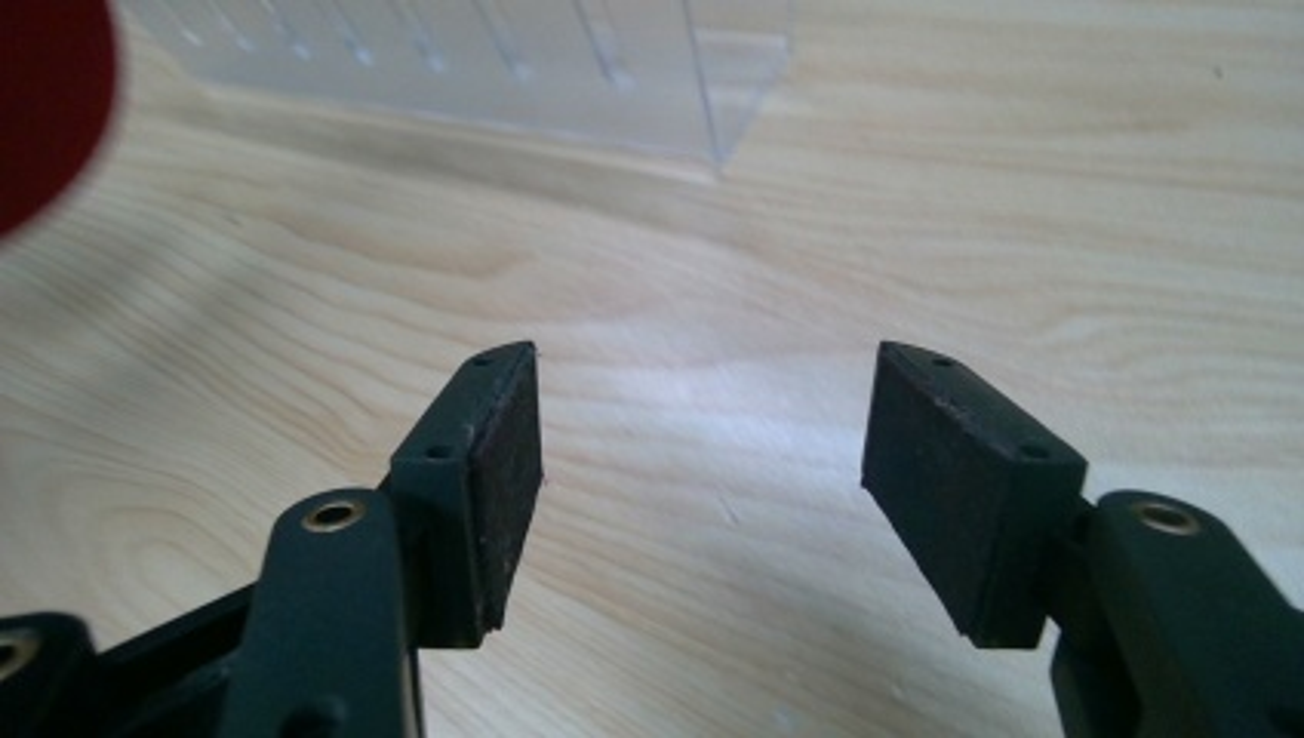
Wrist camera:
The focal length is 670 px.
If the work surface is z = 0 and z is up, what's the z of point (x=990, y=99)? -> About 0.0 centimetres
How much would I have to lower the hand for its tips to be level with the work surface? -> About 5.2 centimetres
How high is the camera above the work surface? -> About 15.1 centimetres
